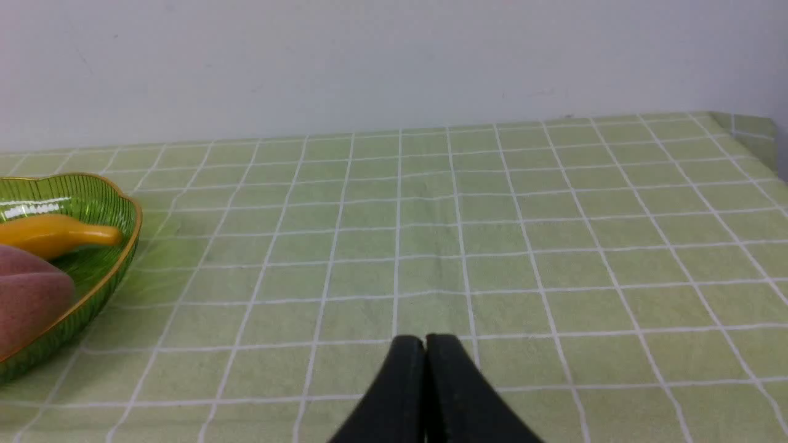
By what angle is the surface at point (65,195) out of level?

47°

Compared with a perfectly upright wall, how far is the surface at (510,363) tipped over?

90°

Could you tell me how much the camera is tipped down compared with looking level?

34°

